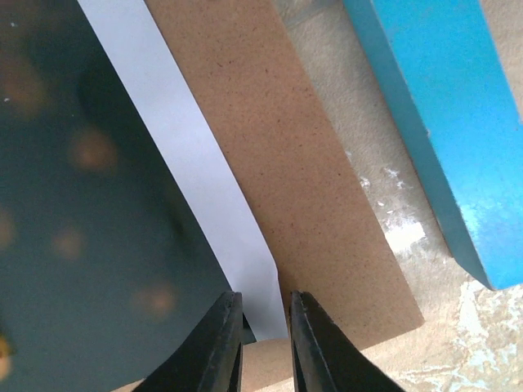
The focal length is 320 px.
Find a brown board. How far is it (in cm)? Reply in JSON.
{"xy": [231, 48], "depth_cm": 8.7}
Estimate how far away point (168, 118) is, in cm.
9.1
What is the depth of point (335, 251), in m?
0.096
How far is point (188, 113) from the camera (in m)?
0.091
